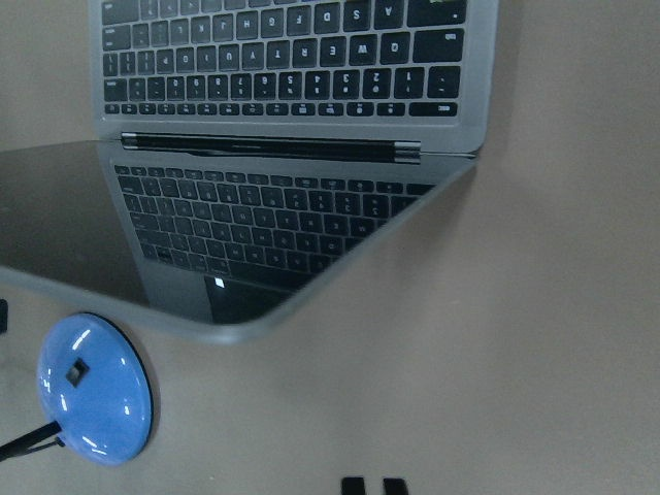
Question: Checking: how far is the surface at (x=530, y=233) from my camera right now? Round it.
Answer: Around 25 cm.

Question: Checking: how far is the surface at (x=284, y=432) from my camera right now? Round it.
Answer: Around 35 cm.

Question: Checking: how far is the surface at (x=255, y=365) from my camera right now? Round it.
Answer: Around 35 cm.

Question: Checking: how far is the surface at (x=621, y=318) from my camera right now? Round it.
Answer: Around 24 cm.

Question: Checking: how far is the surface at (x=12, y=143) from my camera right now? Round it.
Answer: Around 45 cm.

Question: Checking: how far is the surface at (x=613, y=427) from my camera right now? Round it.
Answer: Around 25 cm.

